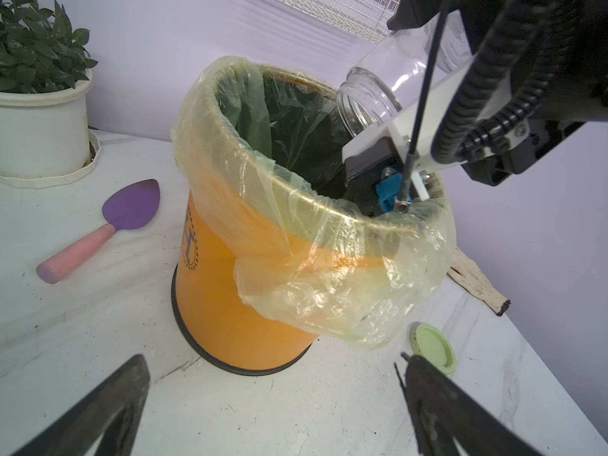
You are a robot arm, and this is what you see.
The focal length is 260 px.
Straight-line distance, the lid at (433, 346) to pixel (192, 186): 48.1 cm.
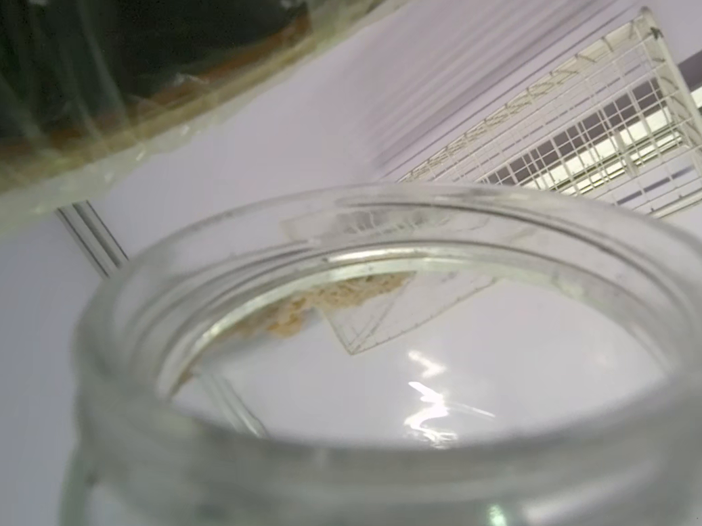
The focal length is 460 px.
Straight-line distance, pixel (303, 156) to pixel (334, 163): 3.9 cm.
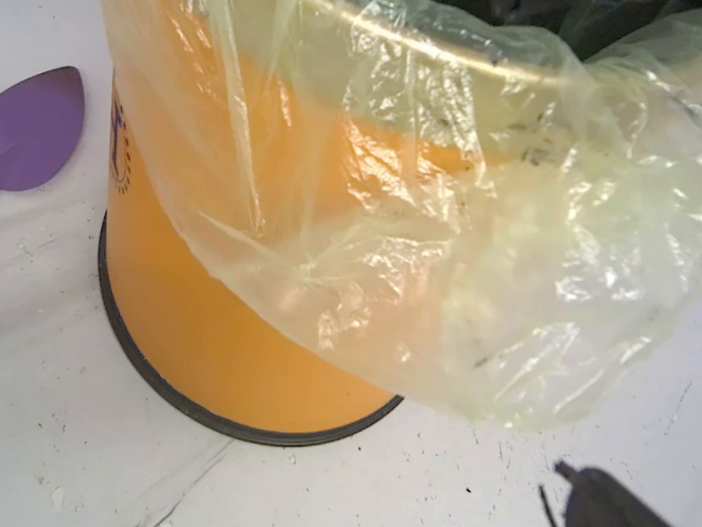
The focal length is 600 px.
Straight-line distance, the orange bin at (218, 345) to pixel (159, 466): 8.8 cm.
